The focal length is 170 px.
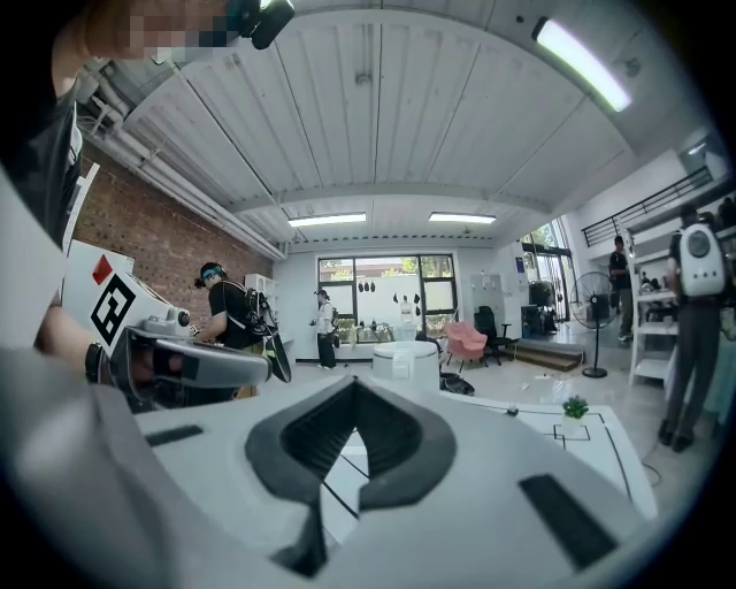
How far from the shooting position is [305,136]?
1.36 m

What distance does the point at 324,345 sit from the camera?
11.020 feet

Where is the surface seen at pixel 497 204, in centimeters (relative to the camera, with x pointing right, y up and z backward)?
(216.4, 142.8, -213.4)

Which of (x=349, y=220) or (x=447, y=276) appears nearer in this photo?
(x=349, y=220)

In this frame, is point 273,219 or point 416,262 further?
point 416,262

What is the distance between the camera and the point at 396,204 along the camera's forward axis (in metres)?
2.66

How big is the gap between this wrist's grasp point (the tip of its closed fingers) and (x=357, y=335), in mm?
4047

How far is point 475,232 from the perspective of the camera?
354.8 centimetres

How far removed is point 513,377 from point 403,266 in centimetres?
327.9

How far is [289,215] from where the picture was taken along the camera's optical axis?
2828 mm

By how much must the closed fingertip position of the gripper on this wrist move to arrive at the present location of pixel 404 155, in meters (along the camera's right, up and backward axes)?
(0.523, 1.668, -1.566)

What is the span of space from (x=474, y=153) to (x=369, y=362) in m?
4.10

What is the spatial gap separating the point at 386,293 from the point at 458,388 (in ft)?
8.84

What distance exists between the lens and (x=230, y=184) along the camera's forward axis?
1816 mm

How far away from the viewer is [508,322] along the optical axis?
3.23m

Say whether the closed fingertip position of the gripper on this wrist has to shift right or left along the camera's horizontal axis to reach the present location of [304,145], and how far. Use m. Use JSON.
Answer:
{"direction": "left", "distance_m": 0.587}

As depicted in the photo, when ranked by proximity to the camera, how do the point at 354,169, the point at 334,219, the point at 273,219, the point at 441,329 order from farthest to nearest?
the point at 441,329 → the point at 273,219 → the point at 334,219 → the point at 354,169

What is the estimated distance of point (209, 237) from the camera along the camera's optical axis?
6.823ft

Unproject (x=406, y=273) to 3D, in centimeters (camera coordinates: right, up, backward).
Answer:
(117.2, 54.3, -426.3)

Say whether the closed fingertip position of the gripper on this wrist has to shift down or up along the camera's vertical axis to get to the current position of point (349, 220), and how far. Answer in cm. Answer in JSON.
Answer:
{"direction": "up", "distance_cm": 116.2}

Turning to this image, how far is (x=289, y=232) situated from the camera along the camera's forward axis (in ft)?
11.38

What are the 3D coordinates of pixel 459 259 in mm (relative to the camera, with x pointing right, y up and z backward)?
(2477, 882, -3937)

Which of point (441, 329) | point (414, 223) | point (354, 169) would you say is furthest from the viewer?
point (441, 329)

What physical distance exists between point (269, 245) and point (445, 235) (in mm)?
3906

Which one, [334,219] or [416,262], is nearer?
[334,219]

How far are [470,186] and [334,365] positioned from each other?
397.1 cm

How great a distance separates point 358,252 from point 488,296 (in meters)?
3.19
